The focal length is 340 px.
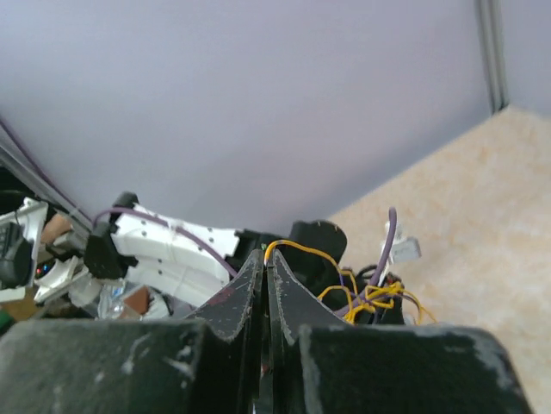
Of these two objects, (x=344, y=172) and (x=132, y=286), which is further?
(x=132, y=286)

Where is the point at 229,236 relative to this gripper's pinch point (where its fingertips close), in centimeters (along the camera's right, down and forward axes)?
(-6.2, 1.8, 33.2)

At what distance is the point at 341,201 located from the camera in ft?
3.037

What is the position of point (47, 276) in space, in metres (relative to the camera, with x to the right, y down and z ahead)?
(-0.886, 0.259, 1.299)

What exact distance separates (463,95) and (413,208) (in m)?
0.345

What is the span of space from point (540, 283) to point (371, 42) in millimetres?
559

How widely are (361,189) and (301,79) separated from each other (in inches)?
13.52

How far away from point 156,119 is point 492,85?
0.817 metres

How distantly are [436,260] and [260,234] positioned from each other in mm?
366

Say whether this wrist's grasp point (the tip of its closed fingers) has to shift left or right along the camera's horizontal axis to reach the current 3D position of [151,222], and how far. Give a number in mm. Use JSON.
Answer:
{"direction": "left", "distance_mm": 170}

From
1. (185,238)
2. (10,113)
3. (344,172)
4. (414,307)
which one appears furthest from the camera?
(344,172)

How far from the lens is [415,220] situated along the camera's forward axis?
0.727 m

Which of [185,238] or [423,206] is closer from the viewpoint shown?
[185,238]

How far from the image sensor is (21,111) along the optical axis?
63.4cm

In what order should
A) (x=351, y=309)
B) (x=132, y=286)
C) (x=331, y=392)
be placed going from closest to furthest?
(x=331, y=392)
(x=351, y=309)
(x=132, y=286)

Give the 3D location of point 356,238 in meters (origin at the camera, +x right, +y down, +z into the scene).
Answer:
(0.187, 0.066, 0.776)

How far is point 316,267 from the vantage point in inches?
16.17

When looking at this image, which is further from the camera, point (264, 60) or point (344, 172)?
point (344, 172)

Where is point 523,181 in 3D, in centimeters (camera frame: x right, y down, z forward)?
(49.2, -5.6, 66.3)

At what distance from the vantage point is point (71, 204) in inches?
28.89

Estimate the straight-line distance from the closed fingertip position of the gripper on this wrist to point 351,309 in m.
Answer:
0.317

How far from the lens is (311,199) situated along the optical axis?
2.949 ft

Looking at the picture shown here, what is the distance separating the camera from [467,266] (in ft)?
1.959

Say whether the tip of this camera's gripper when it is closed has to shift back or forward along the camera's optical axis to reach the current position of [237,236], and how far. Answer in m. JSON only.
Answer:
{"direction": "forward", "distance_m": 0.333}

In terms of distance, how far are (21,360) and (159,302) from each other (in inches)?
39.41

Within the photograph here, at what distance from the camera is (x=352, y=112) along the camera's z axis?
801mm

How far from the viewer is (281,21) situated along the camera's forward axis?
66.4cm
